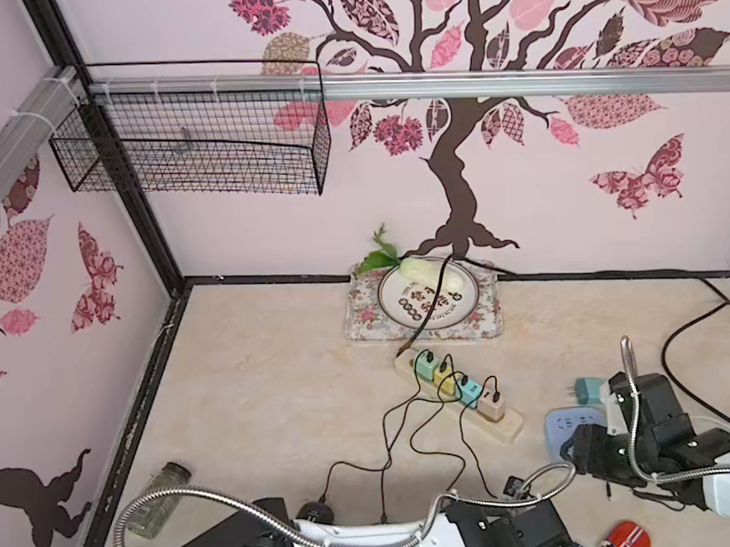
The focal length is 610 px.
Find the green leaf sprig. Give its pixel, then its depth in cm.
(386, 256), 120.8 cm
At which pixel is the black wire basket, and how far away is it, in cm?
(278, 144), 80.9 cm
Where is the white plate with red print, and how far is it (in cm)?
(458, 299), 118.4 cm
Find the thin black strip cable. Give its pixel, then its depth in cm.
(454, 259), 123.7 cm
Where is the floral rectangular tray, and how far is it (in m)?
(365, 318), 1.159 m
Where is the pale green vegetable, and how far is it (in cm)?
(419, 270), 118.3 cm
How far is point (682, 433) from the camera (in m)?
0.695
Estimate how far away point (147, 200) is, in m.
1.108
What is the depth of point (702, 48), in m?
0.933
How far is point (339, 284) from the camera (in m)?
1.219
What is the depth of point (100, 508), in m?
0.976
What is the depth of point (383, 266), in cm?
122.3
